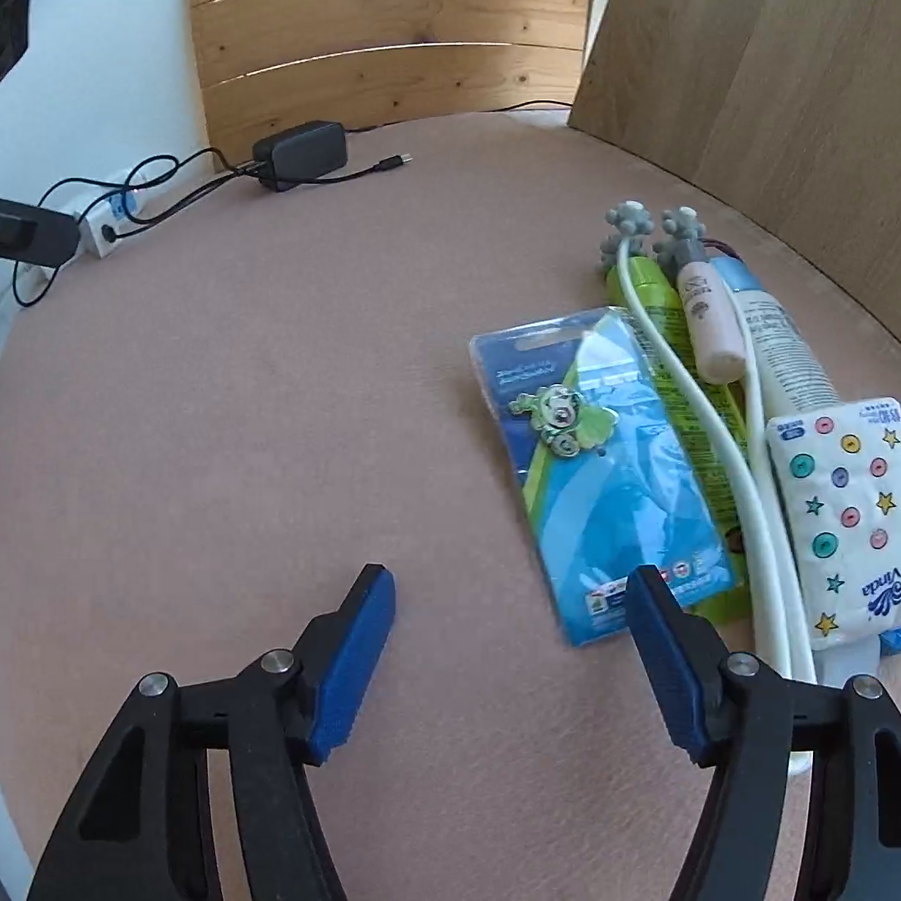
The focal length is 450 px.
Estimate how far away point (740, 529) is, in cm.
12.8
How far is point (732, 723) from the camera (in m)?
0.062
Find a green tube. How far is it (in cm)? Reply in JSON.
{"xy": [660, 300], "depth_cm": 17.0}
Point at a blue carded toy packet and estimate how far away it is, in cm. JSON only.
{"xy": [612, 498], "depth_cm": 12.9}
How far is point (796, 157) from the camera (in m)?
0.238
